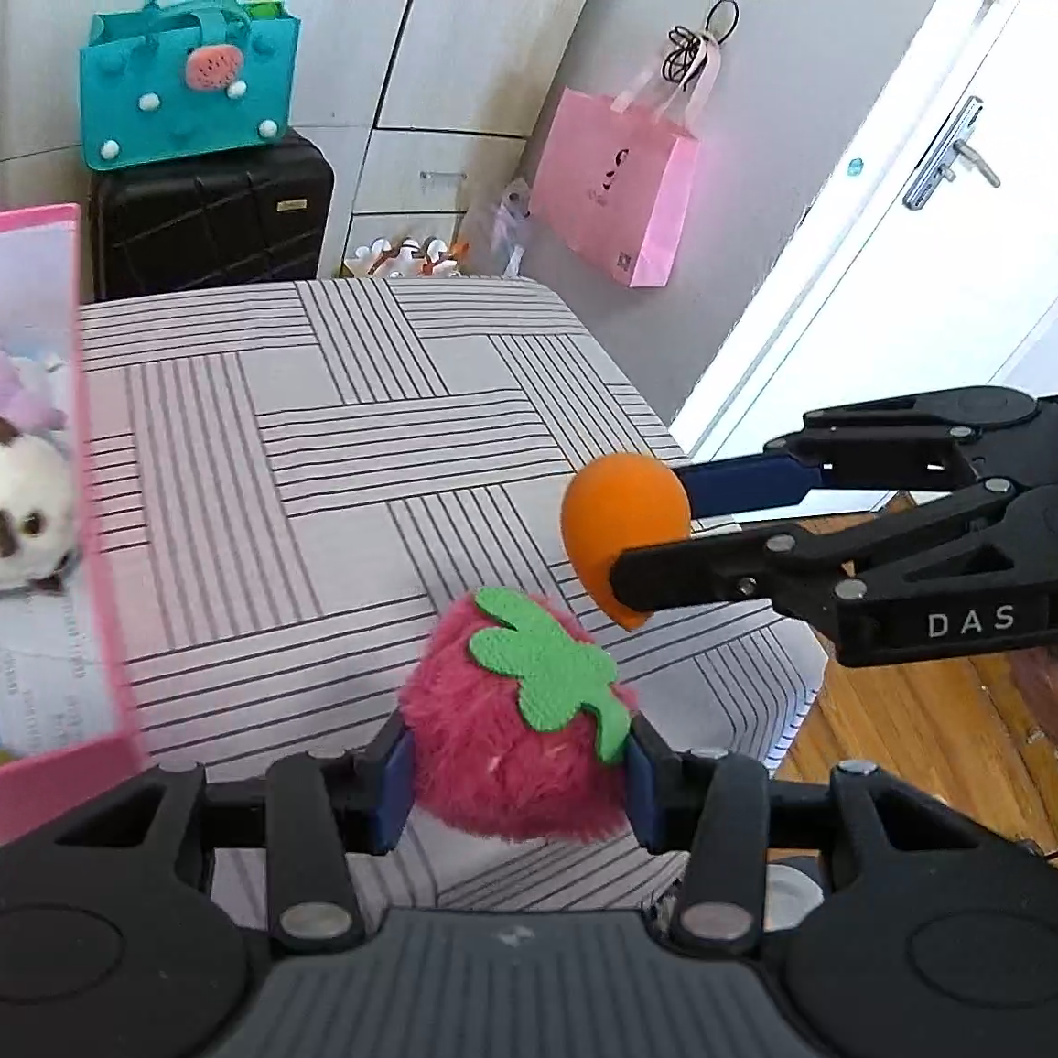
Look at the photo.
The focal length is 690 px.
Question: Jaw opening for the plush strawberry, in inches? Reply in plain English.
Answer: That'd be about 2 inches.

Question: From the camera, how far is the plush strawberry, in inches? Reply in plain English.
Answer: 5 inches, roughly.

Question: If I'm looking through this camera, how far away is the pink paper bag seen at (619, 211), in inches? Reply in plain English.
Answer: It's roughly 37 inches from the lens.

Question: Now determine: the black suitcase or the teal tote bag seen at (178, 88), which is farther from the camera? Reply in plain English.
Answer: The more distant is the black suitcase.

